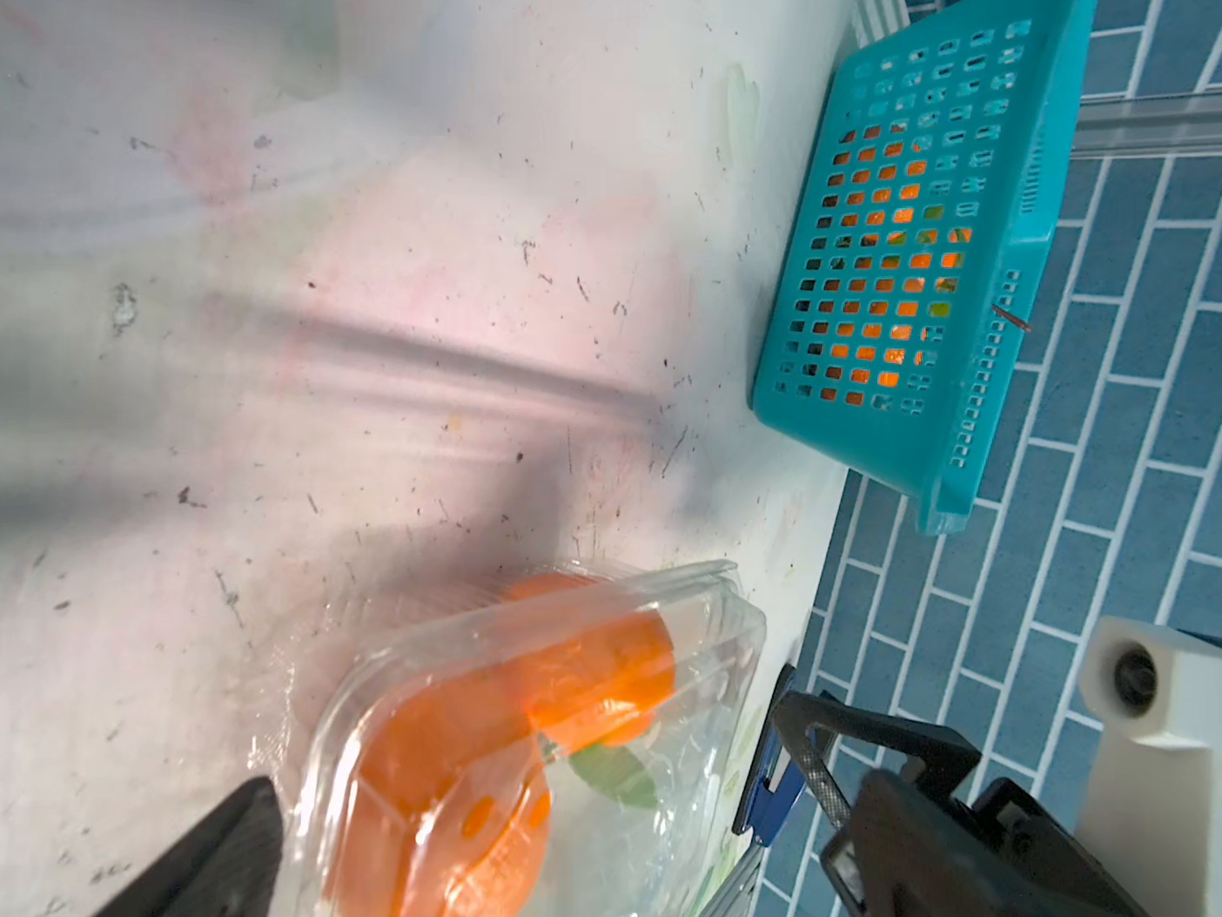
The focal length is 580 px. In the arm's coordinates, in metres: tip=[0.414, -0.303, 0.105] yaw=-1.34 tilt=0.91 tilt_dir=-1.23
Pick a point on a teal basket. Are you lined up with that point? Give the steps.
Teal basket: at (937, 174)
Going straight down, the gripper lands at: (294, 579)
Error right in the image ≈ 0.288 m
Error up in the image ≈ 0.090 m
Image right, in the arm's axes = (cos(yaw), sin(yaw)) = (cos(-1.34), sin(-1.34)) = (0.229, -0.973)
Image up, in the arm's axes = (-sin(yaw), cos(yaw)) = (0.973, 0.229)
Move = error right × image right + error up × image up = 0.288 × (0.229, -0.973) + 0.090 × (0.973, 0.229) = (0.154, -0.260) m
Goal = tip + move = (0.414, -0.303) + (0.154, -0.260) = (0.568, -0.563) m
Distance to move = √(0.154² + (-0.260)²) = 0.302 m
Lined up (within 0.02 m)? 0.302 ≥ 0.02, so no
